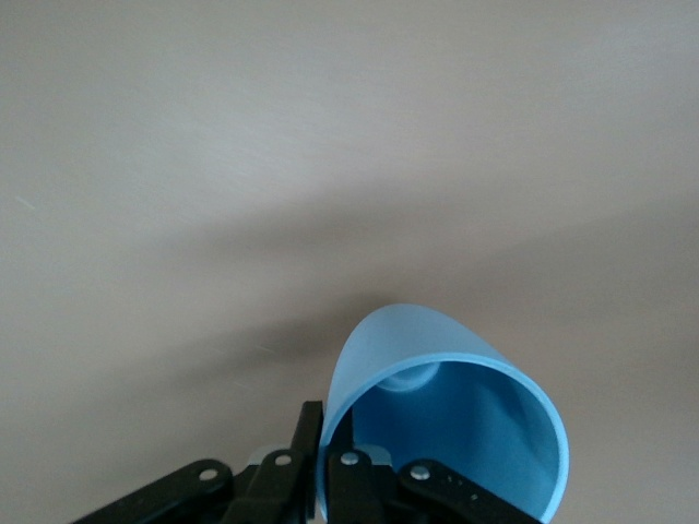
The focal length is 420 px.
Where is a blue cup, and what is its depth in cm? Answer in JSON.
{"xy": [430, 393], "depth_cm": 23.3}
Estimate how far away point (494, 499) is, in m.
0.099
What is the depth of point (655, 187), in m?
0.304
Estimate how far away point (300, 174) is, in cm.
27.3
